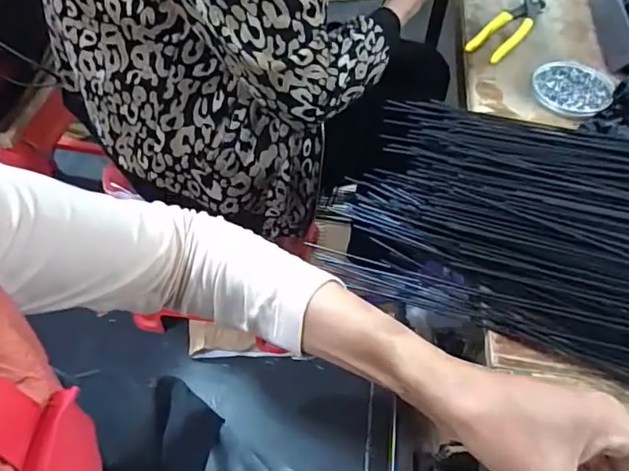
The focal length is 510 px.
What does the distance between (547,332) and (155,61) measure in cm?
52.8

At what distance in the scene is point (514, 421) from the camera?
26.6 centimetres

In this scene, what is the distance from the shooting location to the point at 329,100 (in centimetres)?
61.7

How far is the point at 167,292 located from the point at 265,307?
90 millimetres

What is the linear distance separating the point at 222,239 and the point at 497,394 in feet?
0.723

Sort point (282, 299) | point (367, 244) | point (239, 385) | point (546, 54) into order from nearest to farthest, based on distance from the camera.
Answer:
point (282, 299) < point (367, 244) < point (546, 54) < point (239, 385)

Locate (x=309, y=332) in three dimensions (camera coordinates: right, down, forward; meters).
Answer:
(-0.003, 0.065, 0.342)

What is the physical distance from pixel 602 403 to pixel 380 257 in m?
0.228

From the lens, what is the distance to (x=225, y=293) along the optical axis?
1.248 ft

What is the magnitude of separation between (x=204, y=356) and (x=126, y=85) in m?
0.682

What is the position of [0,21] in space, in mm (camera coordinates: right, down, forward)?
(-477, -324, 772)

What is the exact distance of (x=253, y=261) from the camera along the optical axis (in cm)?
37.2

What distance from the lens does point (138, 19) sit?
1.927 ft

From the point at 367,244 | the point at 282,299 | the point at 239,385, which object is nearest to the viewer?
the point at 282,299

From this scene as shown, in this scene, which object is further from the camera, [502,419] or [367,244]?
[367,244]

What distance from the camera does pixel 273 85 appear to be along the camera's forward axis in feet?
1.900

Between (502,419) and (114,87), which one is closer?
(502,419)

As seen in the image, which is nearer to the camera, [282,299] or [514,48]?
[282,299]

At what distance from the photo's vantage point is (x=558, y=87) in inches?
23.60

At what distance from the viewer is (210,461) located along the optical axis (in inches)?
17.54

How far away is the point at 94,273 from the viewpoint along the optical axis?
1.066 feet

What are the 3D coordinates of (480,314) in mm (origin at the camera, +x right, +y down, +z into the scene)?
(140, 67, 429)

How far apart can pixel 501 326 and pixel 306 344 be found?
17.6 centimetres
